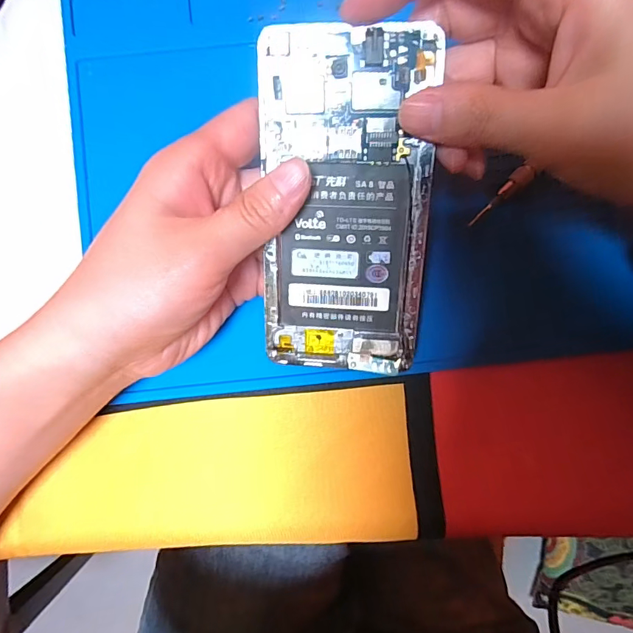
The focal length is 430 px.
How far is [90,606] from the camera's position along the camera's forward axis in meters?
1.31

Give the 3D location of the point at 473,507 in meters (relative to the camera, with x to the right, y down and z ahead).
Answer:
(0.085, 0.104, 0.233)

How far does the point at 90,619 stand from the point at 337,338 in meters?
1.58

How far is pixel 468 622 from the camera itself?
0.37 m

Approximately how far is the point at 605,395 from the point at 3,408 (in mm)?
291

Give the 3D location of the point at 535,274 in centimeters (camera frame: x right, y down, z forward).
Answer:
(12.1, -2.3, 23.7)

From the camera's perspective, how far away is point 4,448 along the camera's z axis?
17.5 cm

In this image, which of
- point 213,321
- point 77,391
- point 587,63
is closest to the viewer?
point 587,63

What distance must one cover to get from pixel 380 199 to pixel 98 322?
0.12 m

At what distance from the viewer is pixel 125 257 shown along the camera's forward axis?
15.7 centimetres

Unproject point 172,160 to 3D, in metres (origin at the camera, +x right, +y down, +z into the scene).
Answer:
(-0.055, -0.060, 0.164)

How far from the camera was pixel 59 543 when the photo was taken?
23.3 cm

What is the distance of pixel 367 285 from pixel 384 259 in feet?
0.04

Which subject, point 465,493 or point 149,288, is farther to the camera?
point 465,493

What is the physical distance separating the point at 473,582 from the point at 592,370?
25.1 centimetres

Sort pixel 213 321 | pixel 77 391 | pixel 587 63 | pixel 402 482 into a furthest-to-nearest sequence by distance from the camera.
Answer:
pixel 402 482 → pixel 213 321 → pixel 77 391 → pixel 587 63

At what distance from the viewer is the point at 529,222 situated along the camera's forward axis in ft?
0.76

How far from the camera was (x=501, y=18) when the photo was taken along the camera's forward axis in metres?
0.16

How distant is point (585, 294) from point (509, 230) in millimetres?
56

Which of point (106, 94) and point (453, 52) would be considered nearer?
point (453, 52)

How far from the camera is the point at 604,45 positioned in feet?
0.43

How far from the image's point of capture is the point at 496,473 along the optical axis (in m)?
0.24

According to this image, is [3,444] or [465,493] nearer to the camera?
[3,444]
